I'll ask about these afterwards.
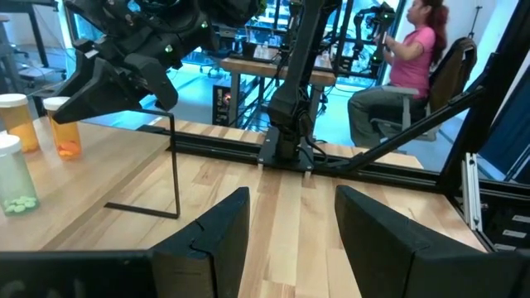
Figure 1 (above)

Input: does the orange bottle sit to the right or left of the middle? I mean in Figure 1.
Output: Left
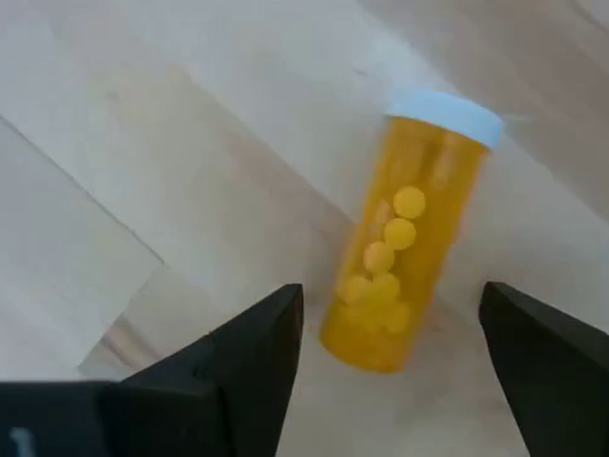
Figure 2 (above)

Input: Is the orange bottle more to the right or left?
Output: Right
